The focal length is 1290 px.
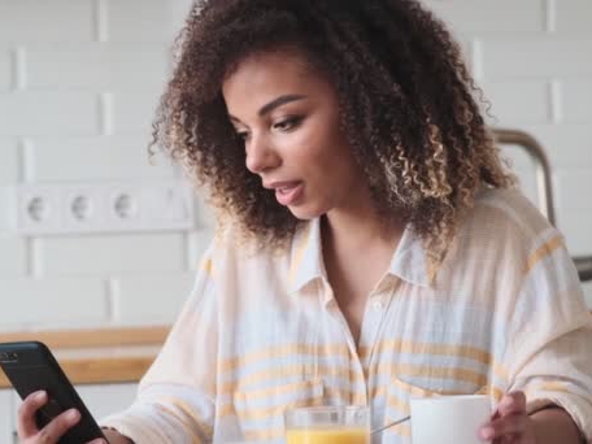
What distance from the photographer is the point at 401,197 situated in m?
1.71

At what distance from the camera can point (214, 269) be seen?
5.98ft

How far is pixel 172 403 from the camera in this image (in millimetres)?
1710

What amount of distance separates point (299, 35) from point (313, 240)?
0.29 meters

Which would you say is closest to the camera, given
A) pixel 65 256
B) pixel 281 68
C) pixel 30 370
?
pixel 30 370

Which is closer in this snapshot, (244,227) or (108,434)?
(108,434)

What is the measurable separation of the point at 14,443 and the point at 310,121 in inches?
33.2

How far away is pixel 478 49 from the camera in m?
2.69

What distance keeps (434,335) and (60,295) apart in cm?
117

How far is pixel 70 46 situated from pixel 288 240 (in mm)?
1025

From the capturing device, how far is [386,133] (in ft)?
5.58

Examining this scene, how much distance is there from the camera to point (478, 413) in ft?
4.01

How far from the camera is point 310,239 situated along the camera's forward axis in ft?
5.84

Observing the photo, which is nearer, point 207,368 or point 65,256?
point 207,368

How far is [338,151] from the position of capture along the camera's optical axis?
169 cm

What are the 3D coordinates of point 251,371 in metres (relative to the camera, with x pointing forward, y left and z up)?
(1.74, 0.06, -0.20)

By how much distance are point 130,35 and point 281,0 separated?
1.03 metres

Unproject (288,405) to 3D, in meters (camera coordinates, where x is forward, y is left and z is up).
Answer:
(1.70, 0.01, -0.24)

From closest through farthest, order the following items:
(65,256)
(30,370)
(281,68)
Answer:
(30,370) → (281,68) → (65,256)

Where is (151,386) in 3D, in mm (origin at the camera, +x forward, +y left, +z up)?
(1742, 196, -223)

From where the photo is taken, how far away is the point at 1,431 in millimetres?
2127

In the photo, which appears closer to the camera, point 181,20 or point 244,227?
point 244,227

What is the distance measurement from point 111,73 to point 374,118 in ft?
3.66
